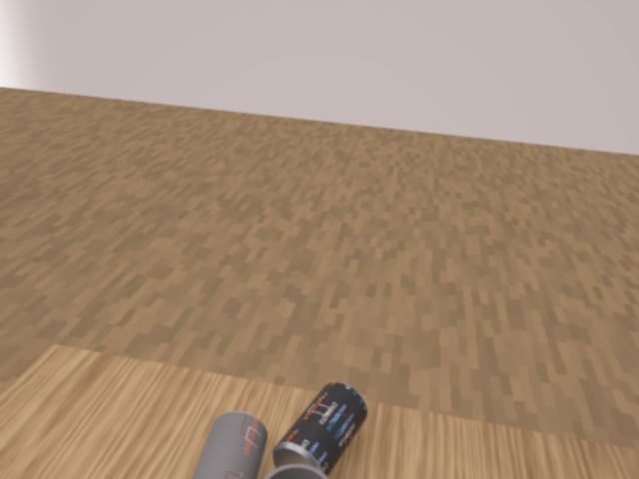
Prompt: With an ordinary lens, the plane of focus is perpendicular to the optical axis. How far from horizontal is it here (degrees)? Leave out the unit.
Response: 63

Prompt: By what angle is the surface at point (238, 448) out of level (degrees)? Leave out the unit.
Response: 20

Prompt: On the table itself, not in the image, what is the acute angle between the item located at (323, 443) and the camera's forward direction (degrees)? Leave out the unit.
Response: 28

